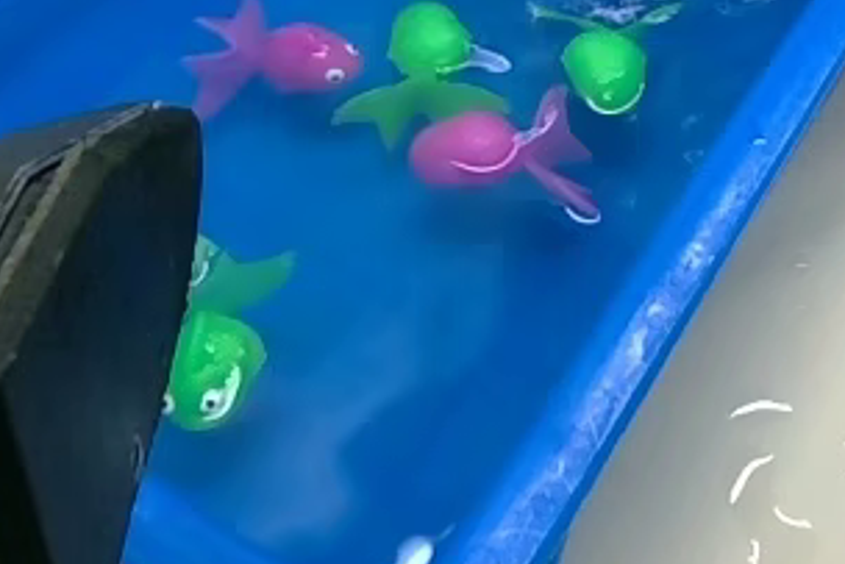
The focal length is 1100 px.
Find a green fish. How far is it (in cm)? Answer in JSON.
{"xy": [604, 59], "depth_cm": 23.3}
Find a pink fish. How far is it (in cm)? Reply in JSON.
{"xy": [301, 59], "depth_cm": 23.8}
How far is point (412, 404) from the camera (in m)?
0.202
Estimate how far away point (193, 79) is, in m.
0.240
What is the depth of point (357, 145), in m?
0.234
